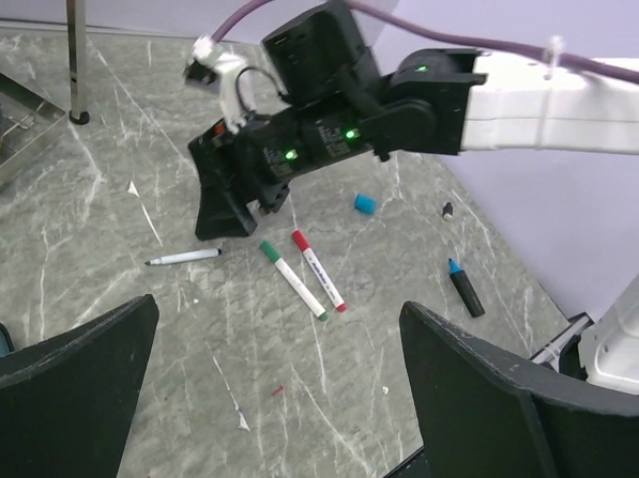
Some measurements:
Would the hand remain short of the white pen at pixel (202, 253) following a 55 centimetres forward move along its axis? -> No
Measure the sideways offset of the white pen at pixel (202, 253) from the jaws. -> Left: 104 millimetres
